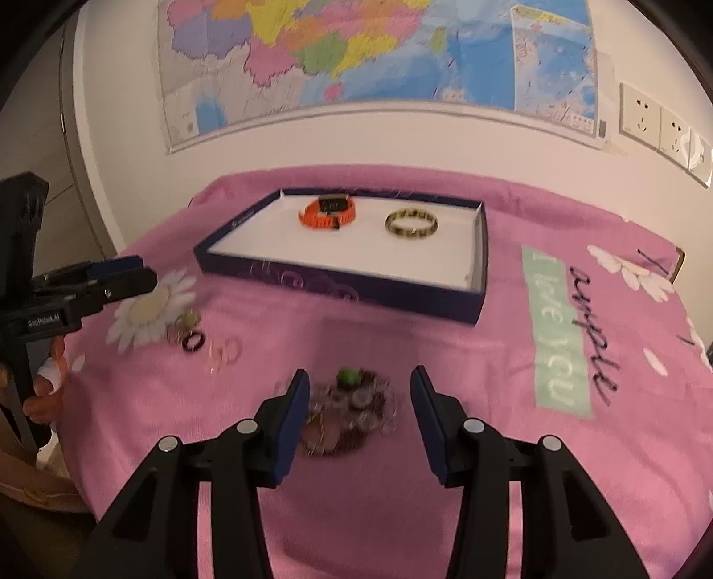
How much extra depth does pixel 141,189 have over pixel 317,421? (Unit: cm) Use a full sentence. The distance from the camera to pixel 141,189 exceeds that to pixel 317,421 by 52.1 centimetres.
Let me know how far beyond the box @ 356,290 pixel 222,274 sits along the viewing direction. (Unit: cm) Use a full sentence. Seen from the camera, pixel 222,274 lies further off than the box @ 356,290 by about 6.0 centimetres.
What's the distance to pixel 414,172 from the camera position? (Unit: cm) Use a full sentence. From the lens, pixel 414,172 is about 37.6 centimetres away.
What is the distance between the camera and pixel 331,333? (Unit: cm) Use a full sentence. Pixel 331,333 is at a depth of 20.0 centimetres.
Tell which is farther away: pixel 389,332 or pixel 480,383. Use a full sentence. Depth comparison of pixel 389,332 and pixel 480,383: the farther is pixel 389,332.
